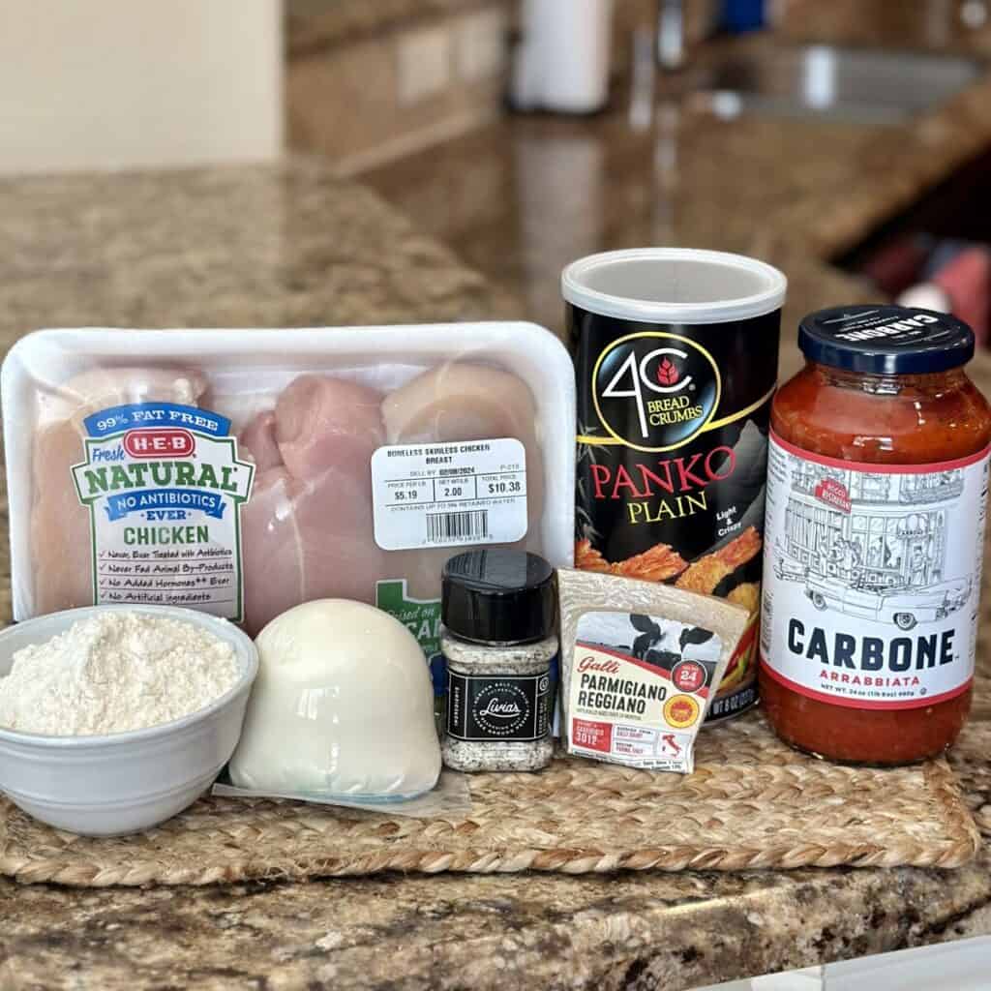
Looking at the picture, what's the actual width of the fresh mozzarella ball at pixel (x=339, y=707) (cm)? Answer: Approx. 7.3 centimetres
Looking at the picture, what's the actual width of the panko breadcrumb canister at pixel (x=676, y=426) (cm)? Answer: Approx. 7.3 centimetres
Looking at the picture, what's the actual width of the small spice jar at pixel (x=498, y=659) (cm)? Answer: Approx. 4.1 centimetres
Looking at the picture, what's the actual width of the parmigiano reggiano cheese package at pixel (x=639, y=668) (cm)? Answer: Approx. 6.9 centimetres
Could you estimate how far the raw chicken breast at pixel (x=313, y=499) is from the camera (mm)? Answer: Approx. 881 millimetres
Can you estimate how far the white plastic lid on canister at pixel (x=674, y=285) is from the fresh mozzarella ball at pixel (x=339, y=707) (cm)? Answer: Approx. 22.3 centimetres
